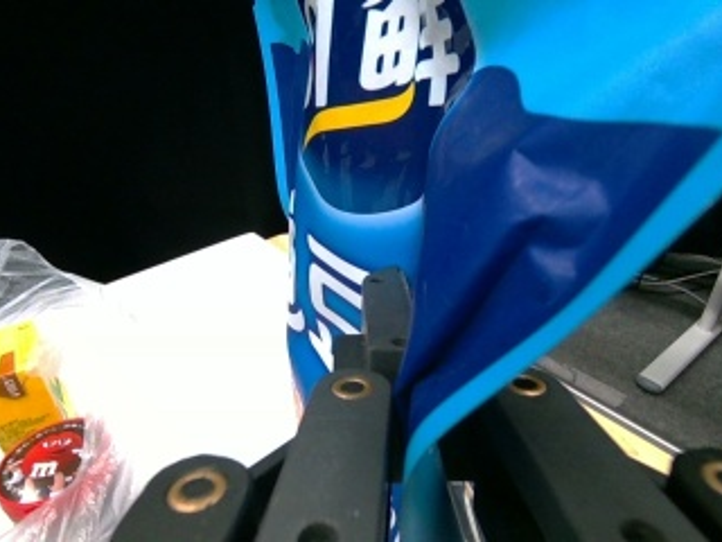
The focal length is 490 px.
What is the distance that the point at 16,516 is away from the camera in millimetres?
277

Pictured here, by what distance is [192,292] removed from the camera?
0.59 m

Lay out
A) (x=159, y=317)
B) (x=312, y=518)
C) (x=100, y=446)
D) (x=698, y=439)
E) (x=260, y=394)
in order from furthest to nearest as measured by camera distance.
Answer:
1. (x=698, y=439)
2. (x=159, y=317)
3. (x=260, y=394)
4. (x=100, y=446)
5. (x=312, y=518)

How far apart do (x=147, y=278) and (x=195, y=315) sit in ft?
0.37

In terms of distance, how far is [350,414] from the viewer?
0.07 m

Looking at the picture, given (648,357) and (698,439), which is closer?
(698,439)

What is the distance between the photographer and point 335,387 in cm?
7.3

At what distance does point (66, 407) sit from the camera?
348 millimetres

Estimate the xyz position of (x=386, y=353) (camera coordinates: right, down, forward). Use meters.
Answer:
(0.005, 0.014, 0.085)

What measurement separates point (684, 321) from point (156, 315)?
1.64m

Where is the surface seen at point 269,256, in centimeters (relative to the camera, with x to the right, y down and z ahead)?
(-12.2, -2.0, 65.9)

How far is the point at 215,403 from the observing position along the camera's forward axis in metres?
0.40

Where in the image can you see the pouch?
(567, 170)

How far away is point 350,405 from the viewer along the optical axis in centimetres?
6.9

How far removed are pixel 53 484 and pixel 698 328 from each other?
1.71 meters

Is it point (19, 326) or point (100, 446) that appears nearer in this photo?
point (100, 446)

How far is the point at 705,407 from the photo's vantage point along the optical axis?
1270mm

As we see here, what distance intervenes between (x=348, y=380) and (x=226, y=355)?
17.37 inches
